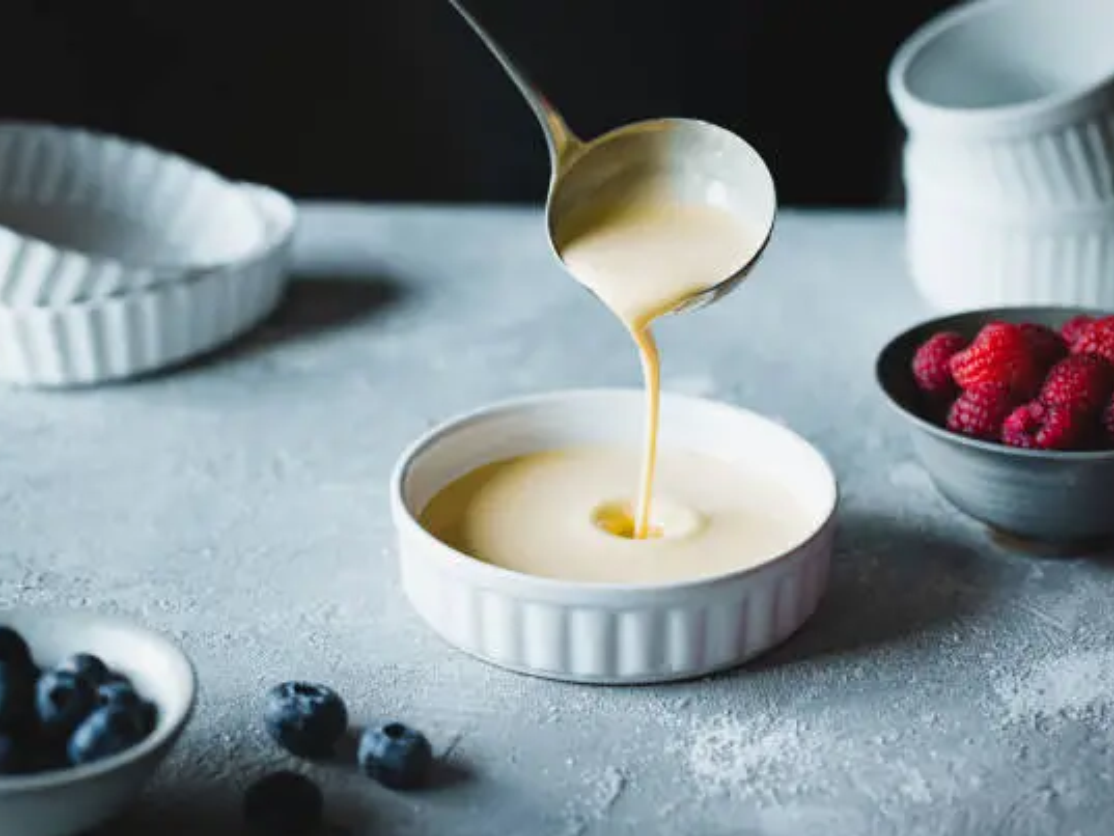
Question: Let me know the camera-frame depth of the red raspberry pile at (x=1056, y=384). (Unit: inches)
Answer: about 28.0 in

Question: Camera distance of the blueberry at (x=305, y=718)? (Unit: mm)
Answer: about 632 mm

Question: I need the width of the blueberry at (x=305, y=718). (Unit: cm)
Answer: about 1.7 cm

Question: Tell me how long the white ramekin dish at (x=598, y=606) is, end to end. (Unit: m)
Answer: about 0.108 m

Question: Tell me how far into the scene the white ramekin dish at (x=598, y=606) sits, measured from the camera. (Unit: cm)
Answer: about 65.3 cm

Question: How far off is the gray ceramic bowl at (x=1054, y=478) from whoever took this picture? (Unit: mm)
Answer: about 706 mm

